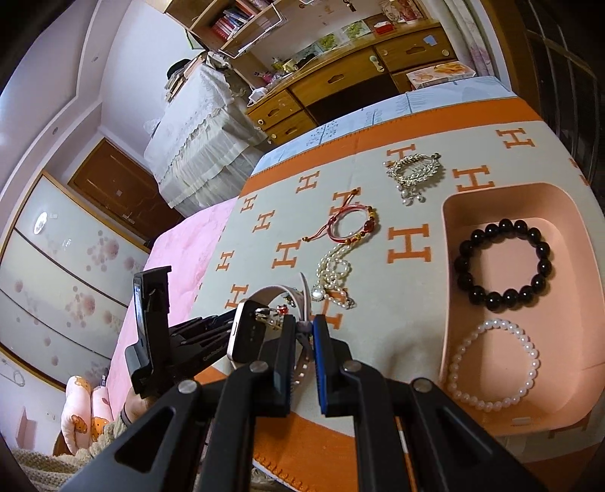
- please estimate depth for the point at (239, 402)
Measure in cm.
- roughly 5.6 cm
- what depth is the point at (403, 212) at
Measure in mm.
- roughly 235 mm
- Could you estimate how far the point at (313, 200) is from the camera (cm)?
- roughly 35.2 cm
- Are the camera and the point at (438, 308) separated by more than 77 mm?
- yes
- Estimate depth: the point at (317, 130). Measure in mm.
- roughly 495 mm
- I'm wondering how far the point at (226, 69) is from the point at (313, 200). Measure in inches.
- roughly 56.2 in
